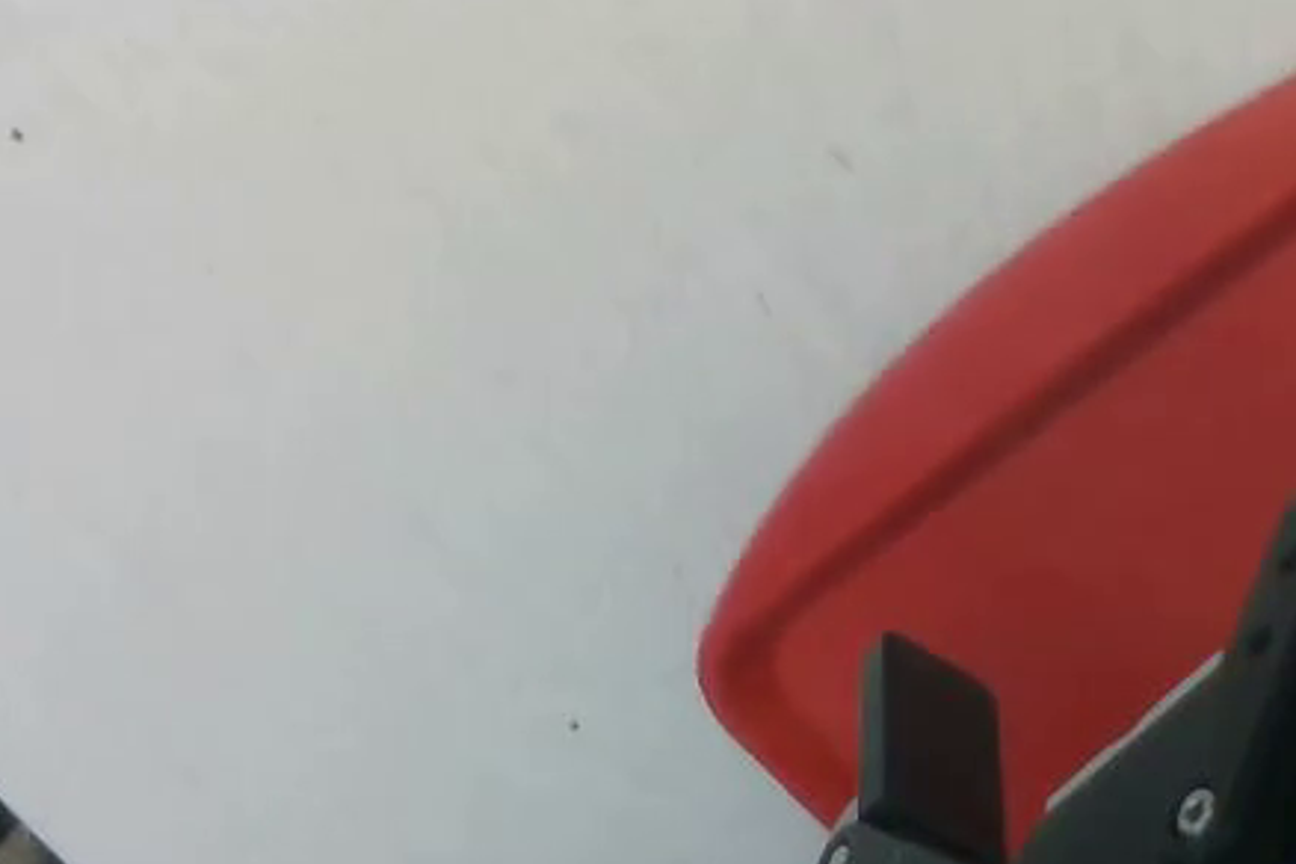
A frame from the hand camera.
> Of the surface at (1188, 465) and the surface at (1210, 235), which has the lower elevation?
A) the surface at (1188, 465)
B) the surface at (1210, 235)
A
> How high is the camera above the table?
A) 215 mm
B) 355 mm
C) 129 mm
B
